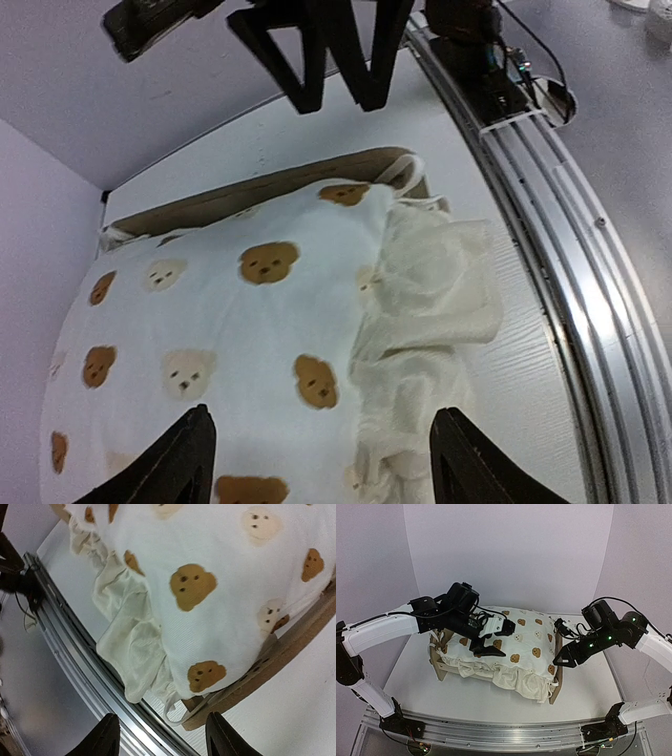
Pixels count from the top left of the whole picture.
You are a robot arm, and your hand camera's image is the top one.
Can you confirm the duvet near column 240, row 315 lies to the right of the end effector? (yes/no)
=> no
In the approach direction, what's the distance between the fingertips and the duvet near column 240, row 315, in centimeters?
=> about 10.5 cm
